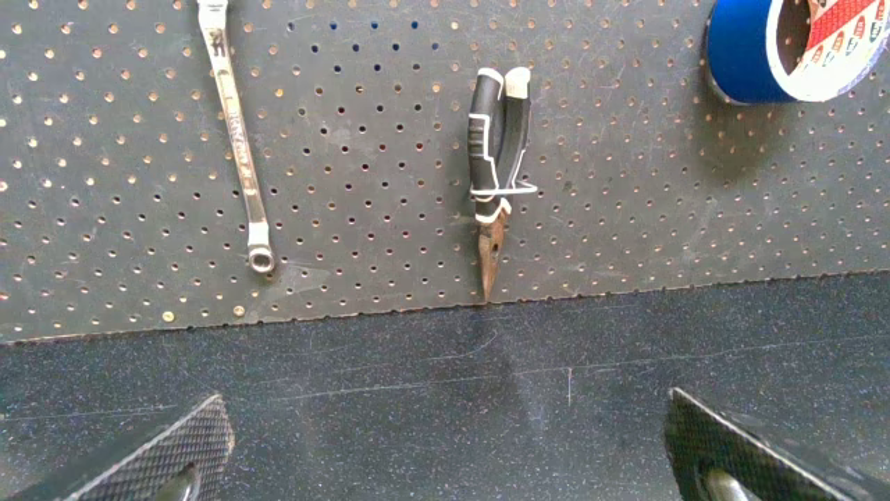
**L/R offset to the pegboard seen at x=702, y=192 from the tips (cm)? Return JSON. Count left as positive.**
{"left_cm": -19.6}

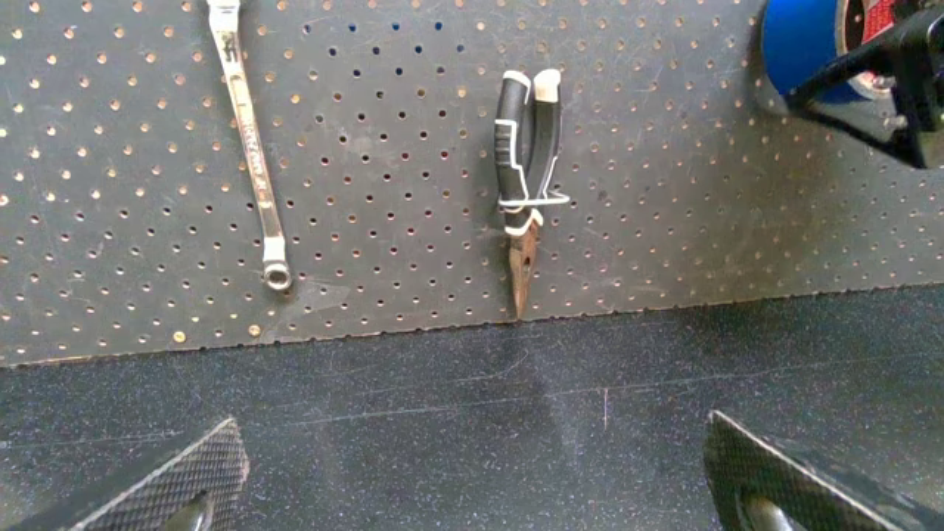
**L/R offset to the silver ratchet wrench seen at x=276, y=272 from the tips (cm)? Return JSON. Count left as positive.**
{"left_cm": 14.2}

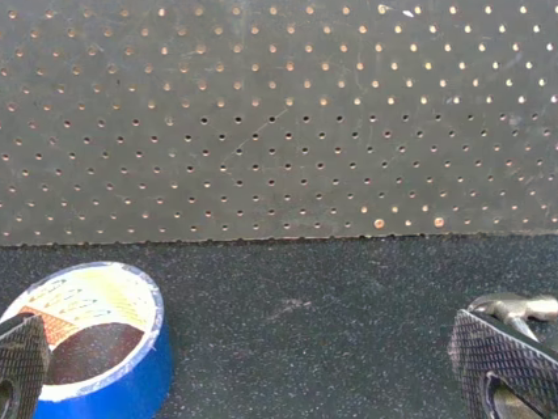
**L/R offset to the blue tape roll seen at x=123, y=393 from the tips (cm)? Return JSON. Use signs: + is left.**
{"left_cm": 6.4}

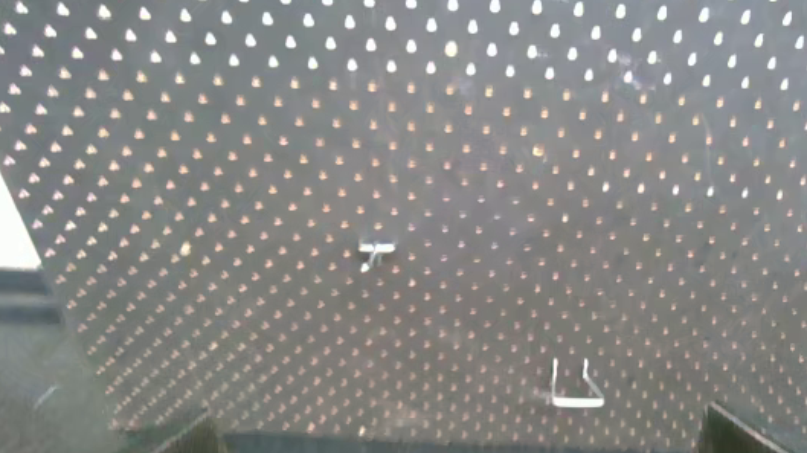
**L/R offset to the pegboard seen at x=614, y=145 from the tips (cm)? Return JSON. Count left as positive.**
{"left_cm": -9.6}

